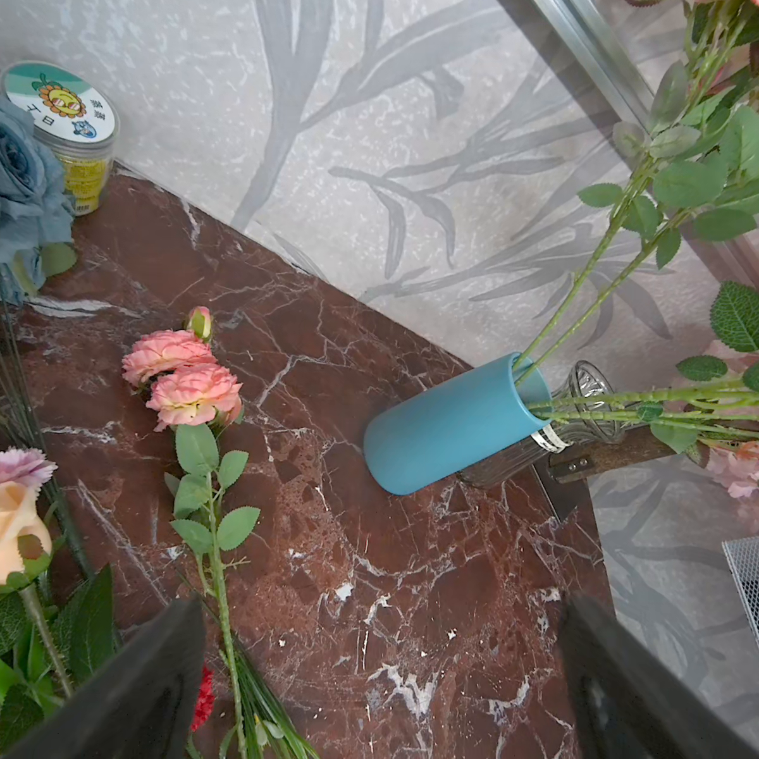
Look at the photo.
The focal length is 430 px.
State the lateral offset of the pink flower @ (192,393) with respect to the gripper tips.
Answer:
left: 6.1 in
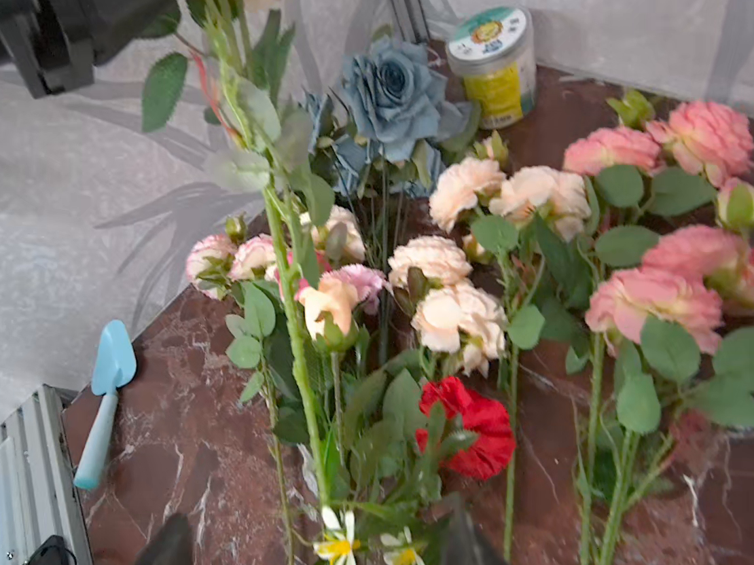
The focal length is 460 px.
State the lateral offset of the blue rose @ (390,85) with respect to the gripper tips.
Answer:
right: 2.6 in
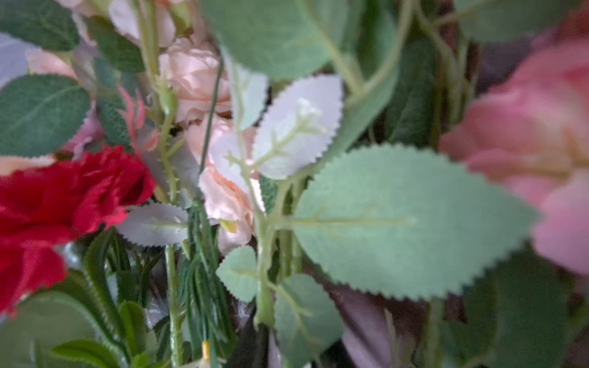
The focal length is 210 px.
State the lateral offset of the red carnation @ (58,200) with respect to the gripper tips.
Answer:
left: 3.0 in
